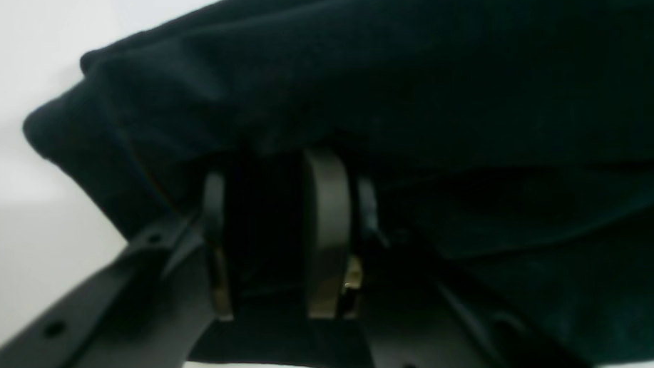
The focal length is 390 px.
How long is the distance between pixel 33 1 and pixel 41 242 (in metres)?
0.082

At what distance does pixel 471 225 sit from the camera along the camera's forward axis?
11.9 centimetres

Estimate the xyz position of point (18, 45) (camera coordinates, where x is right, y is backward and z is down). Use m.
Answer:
(-0.102, -0.119, -0.046)

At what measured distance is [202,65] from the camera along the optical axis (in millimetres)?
102

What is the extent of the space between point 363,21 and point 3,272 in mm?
157

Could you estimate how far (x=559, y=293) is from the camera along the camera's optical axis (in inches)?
4.97

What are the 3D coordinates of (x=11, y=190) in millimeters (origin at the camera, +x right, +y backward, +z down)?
(-115, -129, 2)

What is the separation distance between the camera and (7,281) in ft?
0.445

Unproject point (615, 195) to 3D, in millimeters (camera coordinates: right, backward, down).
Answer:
(80, -116, 3)

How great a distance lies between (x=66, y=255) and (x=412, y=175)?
0.124m

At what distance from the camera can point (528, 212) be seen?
0.119 meters

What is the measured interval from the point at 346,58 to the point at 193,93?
4.0 cm

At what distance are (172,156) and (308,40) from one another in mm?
49

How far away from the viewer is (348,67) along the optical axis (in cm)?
10.0

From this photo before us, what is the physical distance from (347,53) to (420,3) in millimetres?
21

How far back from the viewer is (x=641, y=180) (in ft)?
0.379

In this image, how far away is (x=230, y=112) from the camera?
0.103 metres

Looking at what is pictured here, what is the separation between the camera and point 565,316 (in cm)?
12.7
